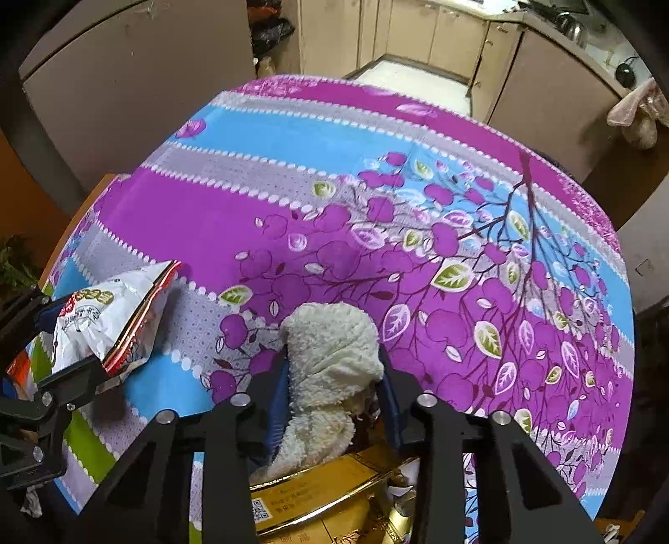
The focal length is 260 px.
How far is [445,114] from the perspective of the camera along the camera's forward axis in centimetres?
26.9

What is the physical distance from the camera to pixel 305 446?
0.09 meters

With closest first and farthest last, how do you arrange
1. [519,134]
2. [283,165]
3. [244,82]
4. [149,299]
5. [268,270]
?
[149,299] → [268,270] → [283,165] → [244,82] → [519,134]

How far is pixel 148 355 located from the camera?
0.442 ft

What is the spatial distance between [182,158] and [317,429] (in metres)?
0.30

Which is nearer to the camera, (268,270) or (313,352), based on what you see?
(313,352)

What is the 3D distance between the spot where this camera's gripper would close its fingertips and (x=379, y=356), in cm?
3.0

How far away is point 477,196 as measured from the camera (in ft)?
0.67

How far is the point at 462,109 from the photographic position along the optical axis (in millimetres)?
1256

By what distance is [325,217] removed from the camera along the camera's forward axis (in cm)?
19.1

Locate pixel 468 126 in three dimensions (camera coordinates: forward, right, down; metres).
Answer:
(0.260, 0.181, -0.214)

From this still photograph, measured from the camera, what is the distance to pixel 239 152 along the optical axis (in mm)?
228

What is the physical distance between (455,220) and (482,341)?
0.329 ft

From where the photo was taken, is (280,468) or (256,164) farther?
(256,164)

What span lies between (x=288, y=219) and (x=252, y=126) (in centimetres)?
16.1

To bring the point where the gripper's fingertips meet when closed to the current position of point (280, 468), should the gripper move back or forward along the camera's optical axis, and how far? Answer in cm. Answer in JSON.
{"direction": "back", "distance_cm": 4.7}

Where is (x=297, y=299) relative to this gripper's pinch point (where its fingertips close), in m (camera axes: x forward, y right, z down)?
(0.036, -0.025, -0.028)

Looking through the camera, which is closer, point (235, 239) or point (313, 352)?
point (313, 352)

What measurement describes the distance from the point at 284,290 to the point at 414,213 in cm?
11.8

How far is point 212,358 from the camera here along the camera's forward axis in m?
0.15

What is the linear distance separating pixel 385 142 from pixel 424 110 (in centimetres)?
11.6

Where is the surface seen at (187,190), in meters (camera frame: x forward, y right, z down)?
(0.209, -0.143, -0.093)

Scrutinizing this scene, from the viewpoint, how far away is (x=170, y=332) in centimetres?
15.4

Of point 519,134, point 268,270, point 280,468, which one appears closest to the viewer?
point 280,468

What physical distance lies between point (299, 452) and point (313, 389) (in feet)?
0.09

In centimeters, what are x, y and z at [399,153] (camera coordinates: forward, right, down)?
(22.5, 6.4, -13.1)

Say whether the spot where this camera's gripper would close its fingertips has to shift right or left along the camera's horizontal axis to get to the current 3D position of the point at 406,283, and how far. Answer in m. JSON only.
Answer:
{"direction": "right", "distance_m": 0.047}
